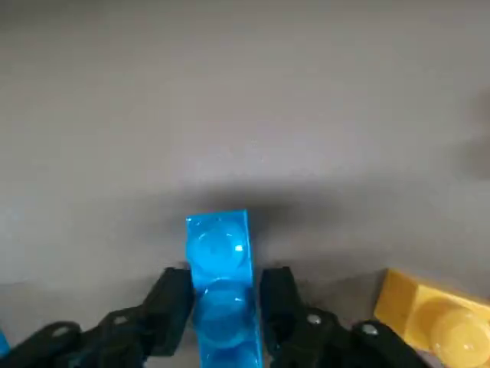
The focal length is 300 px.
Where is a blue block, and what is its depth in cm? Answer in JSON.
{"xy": [225, 318], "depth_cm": 13.2}
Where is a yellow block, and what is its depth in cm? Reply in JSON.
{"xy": [442, 322], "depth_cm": 13.1}
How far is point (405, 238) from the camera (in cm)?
18.5
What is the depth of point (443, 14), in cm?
19.0
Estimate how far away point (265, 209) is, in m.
0.189
